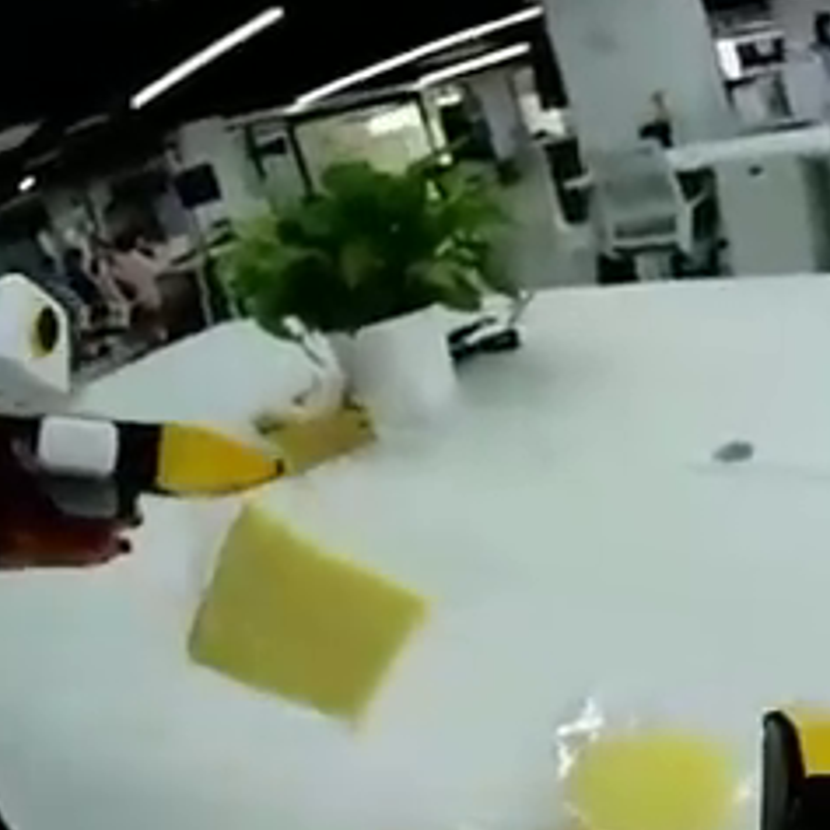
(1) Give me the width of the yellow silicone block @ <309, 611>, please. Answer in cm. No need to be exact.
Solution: 8 cm
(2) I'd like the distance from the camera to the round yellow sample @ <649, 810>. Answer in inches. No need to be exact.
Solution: 10 in
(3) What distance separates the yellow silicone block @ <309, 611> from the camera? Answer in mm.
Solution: 288 mm
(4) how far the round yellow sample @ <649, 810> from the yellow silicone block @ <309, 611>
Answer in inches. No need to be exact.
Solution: 7 in
